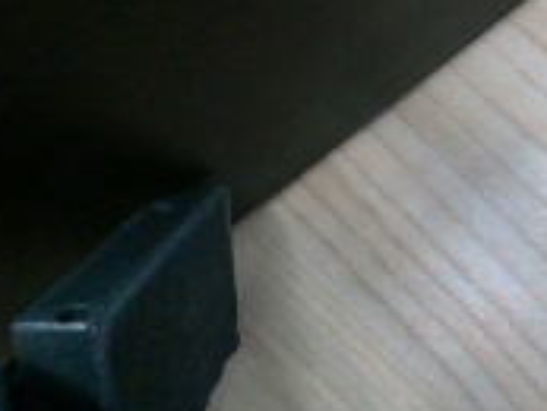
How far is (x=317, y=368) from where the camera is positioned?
0.10 meters

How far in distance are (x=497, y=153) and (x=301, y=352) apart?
0.151ft

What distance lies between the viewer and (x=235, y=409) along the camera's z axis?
3.99 inches

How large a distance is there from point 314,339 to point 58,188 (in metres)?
0.04

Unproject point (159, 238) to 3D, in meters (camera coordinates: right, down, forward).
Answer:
(-0.011, 0.003, 0.076)

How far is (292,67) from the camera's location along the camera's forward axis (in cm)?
9.4

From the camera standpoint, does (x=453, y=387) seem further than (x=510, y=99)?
No

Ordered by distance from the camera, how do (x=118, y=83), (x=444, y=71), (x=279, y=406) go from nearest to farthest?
(x=118, y=83) → (x=279, y=406) → (x=444, y=71)

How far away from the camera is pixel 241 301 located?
109 mm

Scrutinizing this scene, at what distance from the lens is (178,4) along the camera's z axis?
2.96 inches

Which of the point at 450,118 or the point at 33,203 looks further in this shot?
the point at 450,118

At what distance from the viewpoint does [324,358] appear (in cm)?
10.2

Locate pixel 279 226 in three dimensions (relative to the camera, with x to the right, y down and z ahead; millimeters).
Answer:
(2, 3, 113)

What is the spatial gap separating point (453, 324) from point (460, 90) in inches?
1.71

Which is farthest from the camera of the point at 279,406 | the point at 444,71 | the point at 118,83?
the point at 444,71

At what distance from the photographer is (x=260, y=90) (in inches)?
3.65

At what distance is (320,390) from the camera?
0.10 m

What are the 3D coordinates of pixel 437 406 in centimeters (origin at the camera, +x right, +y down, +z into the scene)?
(2.3, 2.9, 9.5)

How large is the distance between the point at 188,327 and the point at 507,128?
0.219ft

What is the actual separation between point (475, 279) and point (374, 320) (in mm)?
17

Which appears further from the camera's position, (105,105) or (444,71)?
(444,71)

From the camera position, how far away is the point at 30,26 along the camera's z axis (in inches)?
2.63

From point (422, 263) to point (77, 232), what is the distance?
0.05 m
